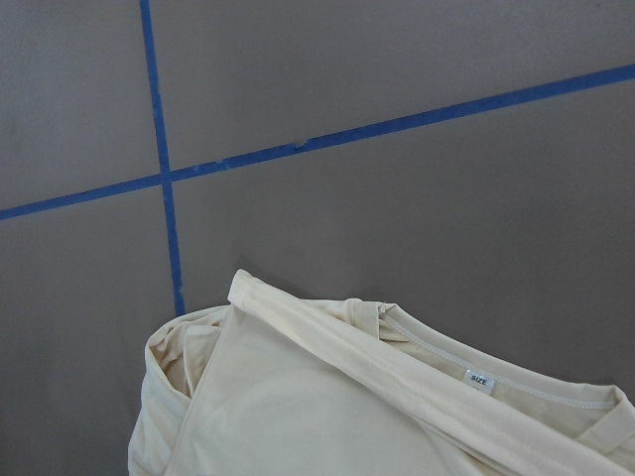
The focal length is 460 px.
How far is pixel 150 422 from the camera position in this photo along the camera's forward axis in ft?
1.283

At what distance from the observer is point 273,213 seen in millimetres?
379

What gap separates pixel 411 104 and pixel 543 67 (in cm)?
9.5

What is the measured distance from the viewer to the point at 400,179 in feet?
1.151

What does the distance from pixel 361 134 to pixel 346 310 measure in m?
0.139

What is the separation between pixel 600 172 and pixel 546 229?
0.172 feet

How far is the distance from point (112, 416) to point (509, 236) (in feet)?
1.226

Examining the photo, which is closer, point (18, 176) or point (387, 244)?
point (387, 244)

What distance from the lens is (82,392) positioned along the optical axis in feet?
1.399

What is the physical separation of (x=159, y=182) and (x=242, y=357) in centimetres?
17.2

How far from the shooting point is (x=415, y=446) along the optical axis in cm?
34.3

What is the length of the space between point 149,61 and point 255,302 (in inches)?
9.71

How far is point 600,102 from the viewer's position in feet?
1.038

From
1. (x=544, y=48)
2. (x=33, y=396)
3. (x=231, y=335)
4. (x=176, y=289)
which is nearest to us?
(x=544, y=48)

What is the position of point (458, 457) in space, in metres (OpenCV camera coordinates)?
(0.097, 0.154, 0.319)

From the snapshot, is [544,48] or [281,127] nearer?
[544,48]

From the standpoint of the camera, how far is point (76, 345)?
43.1 centimetres

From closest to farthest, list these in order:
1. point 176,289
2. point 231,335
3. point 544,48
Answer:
point 544,48 → point 231,335 → point 176,289

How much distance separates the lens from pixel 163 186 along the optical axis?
41.2 centimetres

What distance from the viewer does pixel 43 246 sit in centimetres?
44.8

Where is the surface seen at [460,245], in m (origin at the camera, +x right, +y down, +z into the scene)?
(0.105, 0.007, 0.338)

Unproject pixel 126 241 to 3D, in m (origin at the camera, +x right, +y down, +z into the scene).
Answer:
(-0.176, 0.005, 0.420)
